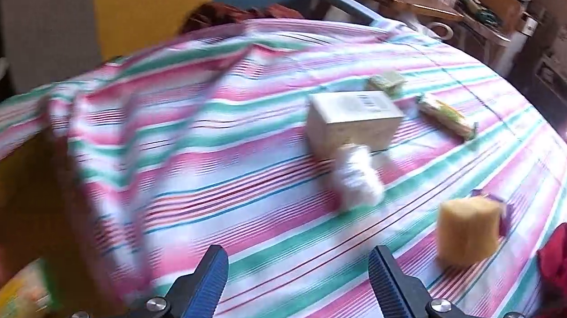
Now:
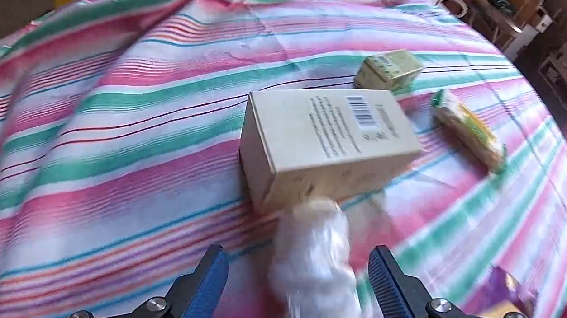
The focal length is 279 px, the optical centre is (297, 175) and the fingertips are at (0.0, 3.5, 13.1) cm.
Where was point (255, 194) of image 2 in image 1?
[317, 146]
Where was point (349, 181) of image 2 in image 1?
[367, 136]
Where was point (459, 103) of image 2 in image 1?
[435, 99]
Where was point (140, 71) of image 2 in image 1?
[231, 92]
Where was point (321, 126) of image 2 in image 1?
[346, 107]
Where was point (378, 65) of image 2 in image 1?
[376, 81]
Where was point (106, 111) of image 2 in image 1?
[217, 113]
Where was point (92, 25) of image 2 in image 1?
[184, 65]
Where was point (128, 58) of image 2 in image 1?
[220, 85]
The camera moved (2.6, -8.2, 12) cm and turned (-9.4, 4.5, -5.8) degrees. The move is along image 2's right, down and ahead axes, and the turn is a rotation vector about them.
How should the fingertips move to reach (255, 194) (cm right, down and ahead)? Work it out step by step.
In image 1: (317, 146)
Lens distortion: small
With the camera's turn undone = (317, 146) rotated by (9.4, -4.5, 5.8) degrees = (301, 100)
Parallax in y = 100 - 194 = -94 px
Pixels from centre = 100 - 175 = -75 px
Depth = (focal length * move down - pixels from centre * move ahead) / parallax = (279 * (-8.2) - (-75) * 12) / (-94) = (-2287.8 - (-900)) / (-94) = -1387.8 / (-94) = 14.8 cm
Right of the camera = (x - centre x) * depth / focal length = (255 - 297) * 14.8 / 279 = -2.2 cm
Down from the camera = (y - centre y) * depth / focal length = (194 - 175) * 14.8 / 279 = 1.0 cm
Offset = (right, down, depth) - fingertips = (-2.2, 1.0, 14.8) - (0.0, 3.5, 13.1) = (-2.2, -2.5, 1.7) cm
Would closing now pinch that exact spot? no
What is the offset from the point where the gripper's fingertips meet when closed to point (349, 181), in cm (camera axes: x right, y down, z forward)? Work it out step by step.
In image 1: (367, 136)
Lens distortion: small
With the camera's turn undone = (367, 136) rotated by (9.4, -4.5, 5.8) degrees = (352, 95)
Parallax in y = 95 - 181 = -86 px
Pixels from centre = 95 - 175 = -80 px
Depth = (focal length * move down - pixels from centre * move ahead) / parallax = (279 * (-8.2) - (-80) * 12) / (-86) = (-2287.8 - (-960)) / (-86) = -1327.8 / (-86) = 15.4 cm
Right of the camera = (x - centre x) * depth / focal length = (349 - 297) * 15.4 / 279 = 2.9 cm
Down from the camera = (y - centre y) * depth / focal length = (181 - 175) * 15.4 / 279 = 0.3 cm
Offset = (right, down, depth) - fingertips = (2.9, 0.3, 15.4) - (0.0, 3.5, 13.1) = (2.9, -3.2, 2.3) cm
Would closing now pinch that exact spot? no
